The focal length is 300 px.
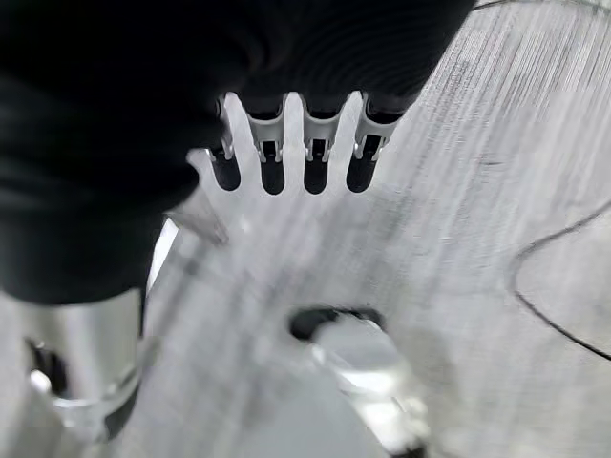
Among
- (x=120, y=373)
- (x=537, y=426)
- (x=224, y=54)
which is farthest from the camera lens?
(x=537, y=426)

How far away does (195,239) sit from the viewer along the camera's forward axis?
2.291 feet

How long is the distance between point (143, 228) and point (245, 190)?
56.1 centimetres

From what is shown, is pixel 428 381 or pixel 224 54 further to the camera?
pixel 428 381

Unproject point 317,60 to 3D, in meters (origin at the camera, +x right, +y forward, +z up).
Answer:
(0.010, 0.112, 0.068)

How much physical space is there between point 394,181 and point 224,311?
45.1 cm

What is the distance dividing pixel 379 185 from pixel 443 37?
1.755 ft

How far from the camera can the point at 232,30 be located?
0.09 m

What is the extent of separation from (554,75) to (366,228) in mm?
488

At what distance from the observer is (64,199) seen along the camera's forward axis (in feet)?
0.39

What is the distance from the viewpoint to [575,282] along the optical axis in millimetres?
528

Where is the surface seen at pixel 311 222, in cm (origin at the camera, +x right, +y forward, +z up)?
(4.4, 64.7, 4.5)

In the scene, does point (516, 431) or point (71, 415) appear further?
point (516, 431)

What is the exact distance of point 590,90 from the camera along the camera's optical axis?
0.58 m

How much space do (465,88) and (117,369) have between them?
768 mm

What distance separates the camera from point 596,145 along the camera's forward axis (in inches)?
22.26

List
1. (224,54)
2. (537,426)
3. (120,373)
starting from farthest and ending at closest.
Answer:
1. (537,426)
2. (120,373)
3. (224,54)

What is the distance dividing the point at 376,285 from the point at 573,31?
67.5 cm

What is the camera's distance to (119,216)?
0.440 feet

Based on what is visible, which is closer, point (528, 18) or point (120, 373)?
point (120, 373)

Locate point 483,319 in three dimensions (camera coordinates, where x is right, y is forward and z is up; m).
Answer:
(0.348, 0.547, -0.137)

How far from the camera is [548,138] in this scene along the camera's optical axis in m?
0.58

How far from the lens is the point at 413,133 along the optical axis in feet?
2.09
